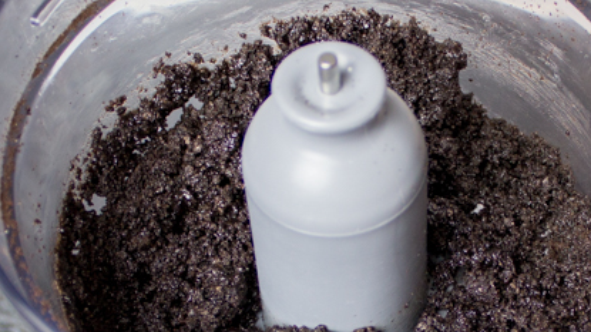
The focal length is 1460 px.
Q1. More than 0.9m between the camera and the gray cap on base near (336, 194)?
A) No
B) Yes
A1. A

Q2. What is the distance between the camera and the crushed chocolate cookie crumb near (202, 257)?
A) 0.69m
B) 0.45m
A2. B

Q3. Guess how far the point at (90, 83) is from the lens.
A) 0.99m
B) 0.10m
C) 0.46m
D) 0.21m
A3. C

Q4. What's the range from the camera to the point at (194, 64)?
A) 0.94m
B) 0.48m
A4. B

Q5. The crushed chocolate cookie crumb near (202, 257) is how far from the gray cap on base near (336, 194)?
A) 0.08m
B) 0.05m
C) 0.03m
A5. A

Q6. For this image, is the point at (167, 13) less than 1m away from the camera?
A) No
B) Yes
A6. B

Q7. Compute the depth of the point at (123, 207) in camera coordinates.
A) 0.45m
B) 0.23m
A7. A

